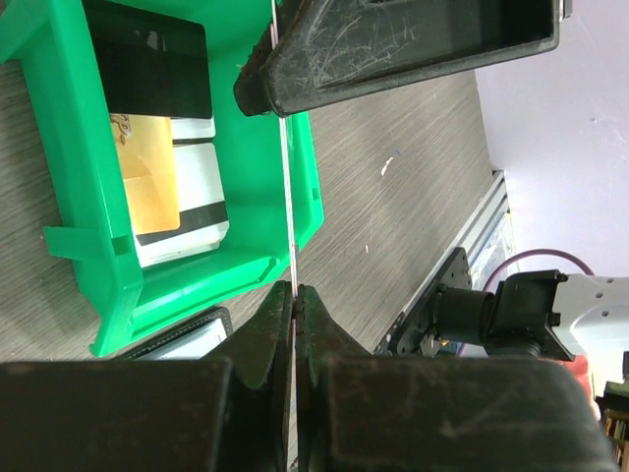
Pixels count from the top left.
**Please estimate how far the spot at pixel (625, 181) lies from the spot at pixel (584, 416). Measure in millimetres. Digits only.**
731

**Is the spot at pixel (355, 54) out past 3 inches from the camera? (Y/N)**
Y

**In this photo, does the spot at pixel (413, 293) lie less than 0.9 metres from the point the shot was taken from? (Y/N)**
Y

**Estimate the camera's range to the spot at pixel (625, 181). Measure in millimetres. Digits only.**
619

